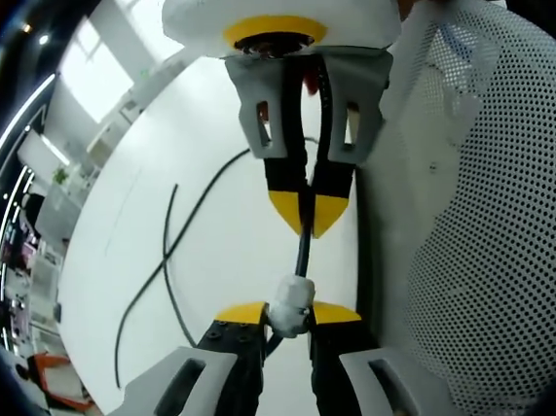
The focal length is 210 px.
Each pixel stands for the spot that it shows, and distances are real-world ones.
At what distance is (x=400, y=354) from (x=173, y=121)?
2.497 feet

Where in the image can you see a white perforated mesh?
[479,219]

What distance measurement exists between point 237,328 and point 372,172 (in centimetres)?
22.5

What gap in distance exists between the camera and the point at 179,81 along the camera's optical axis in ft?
3.465

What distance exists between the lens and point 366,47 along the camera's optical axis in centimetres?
5.8

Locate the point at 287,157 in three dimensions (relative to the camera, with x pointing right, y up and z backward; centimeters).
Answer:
(0.5, 2.8, -11.2)

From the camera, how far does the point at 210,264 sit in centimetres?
25.4

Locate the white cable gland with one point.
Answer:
(292, 299)

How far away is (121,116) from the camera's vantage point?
2.253 meters

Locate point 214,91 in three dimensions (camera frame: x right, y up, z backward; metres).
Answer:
(-0.218, 0.394, -0.597)

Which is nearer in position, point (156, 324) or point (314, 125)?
point (156, 324)

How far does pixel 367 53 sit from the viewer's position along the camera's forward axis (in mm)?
63

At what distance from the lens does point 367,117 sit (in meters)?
0.081

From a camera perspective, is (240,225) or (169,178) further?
(169,178)

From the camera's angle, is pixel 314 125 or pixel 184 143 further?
pixel 184 143

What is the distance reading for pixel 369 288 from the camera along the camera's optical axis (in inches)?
7.05

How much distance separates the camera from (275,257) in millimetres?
228

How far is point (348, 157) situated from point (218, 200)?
0.245m

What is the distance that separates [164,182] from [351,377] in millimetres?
469
